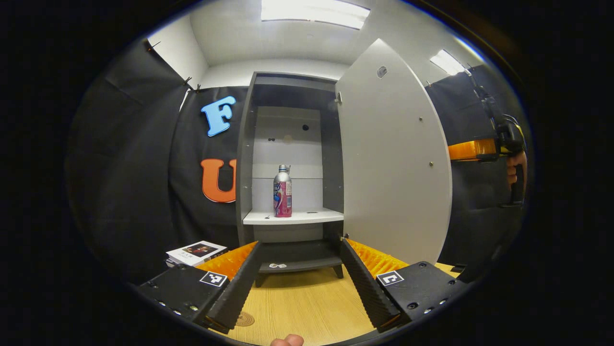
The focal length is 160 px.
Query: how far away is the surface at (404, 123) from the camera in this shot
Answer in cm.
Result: 26.4cm
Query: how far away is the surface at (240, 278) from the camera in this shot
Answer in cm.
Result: 7.7cm
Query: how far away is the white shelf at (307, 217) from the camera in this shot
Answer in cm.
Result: 48.9cm
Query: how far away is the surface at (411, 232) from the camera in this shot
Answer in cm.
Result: 24.5cm
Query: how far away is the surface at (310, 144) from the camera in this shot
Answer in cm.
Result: 78.2cm
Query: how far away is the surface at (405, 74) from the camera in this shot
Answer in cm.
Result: 21.8cm
